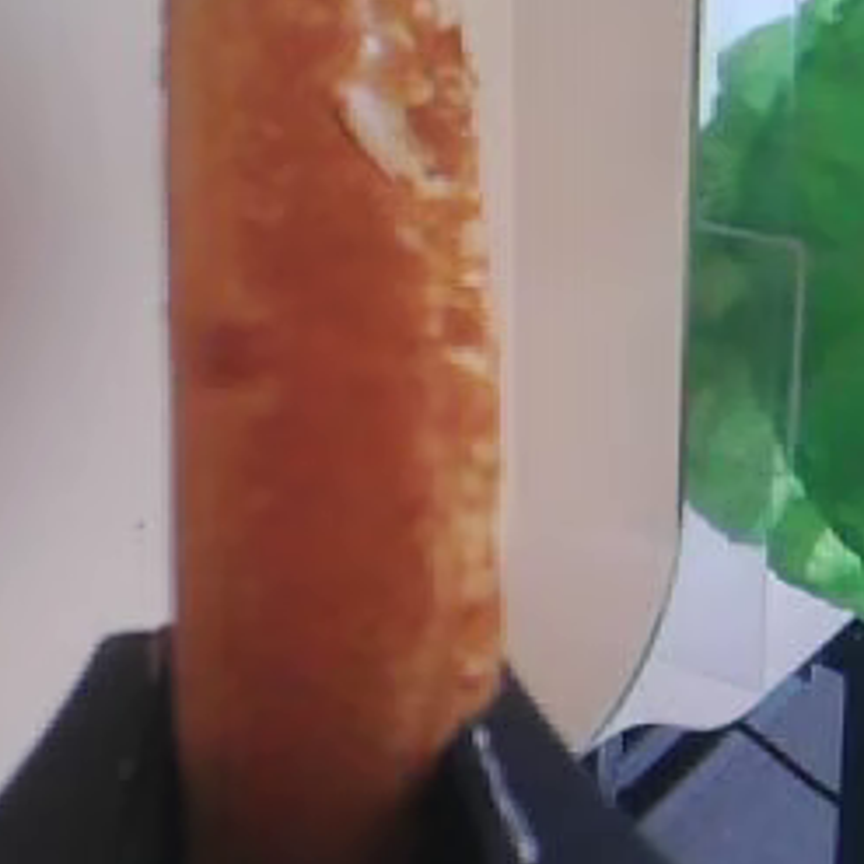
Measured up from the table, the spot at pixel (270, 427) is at 9 cm.
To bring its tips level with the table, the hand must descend 7 cm.
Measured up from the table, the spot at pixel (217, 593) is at 8 cm.
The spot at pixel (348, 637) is 9 cm above the table.
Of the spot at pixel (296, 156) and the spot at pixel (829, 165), the spot at pixel (829, 165) is lower.
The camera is 14 cm above the table.
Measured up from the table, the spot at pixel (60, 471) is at 0 cm.
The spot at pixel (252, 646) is 9 cm above the table.
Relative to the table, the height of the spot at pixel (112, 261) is 0 cm.
